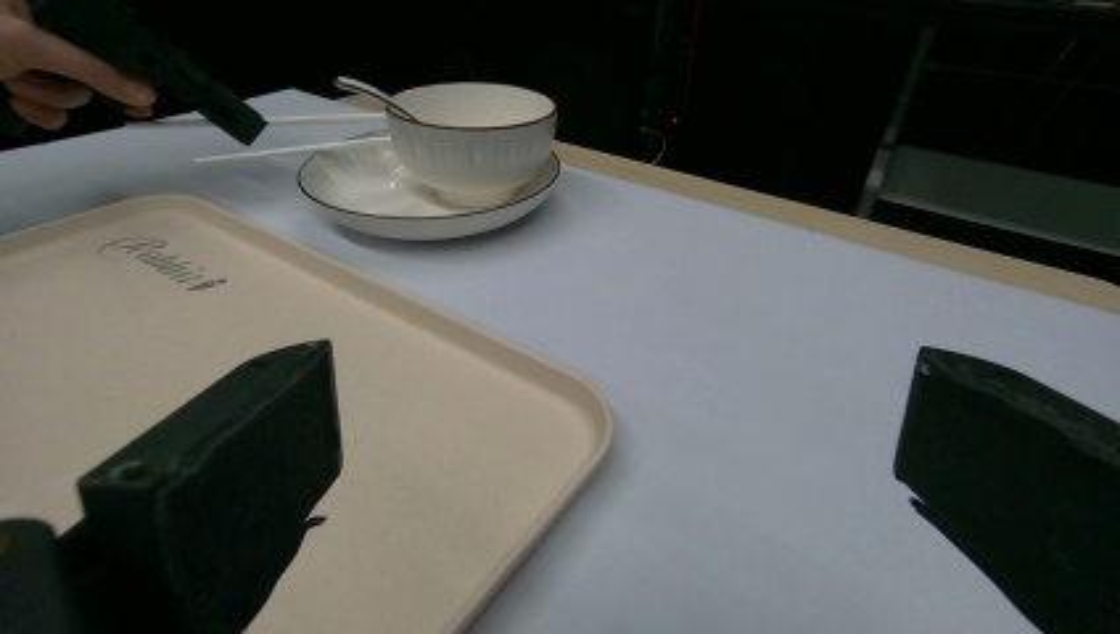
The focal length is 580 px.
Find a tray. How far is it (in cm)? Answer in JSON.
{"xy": [154, 289], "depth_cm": 32.1}
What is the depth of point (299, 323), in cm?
29.7
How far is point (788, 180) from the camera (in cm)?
157.1
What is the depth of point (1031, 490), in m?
0.065
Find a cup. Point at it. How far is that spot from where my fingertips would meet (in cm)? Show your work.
Where the fingertips would meet: pixel (604, 350), depth ≈ 11.2 cm
Cup: pixel (471, 149), depth ≈ 35.1 cm
Forward = object depth − fingertip depth = 35.1 − 11.2 = 23.9 cm
Right of the fingertips ≈ -6.2 cm
Down from the fingertips ≈ -10.9 cm
Distance = √(forward² + right² + down²) = √(23.9² + (-6.2)² + (-10.9)²) = 27.0 cm
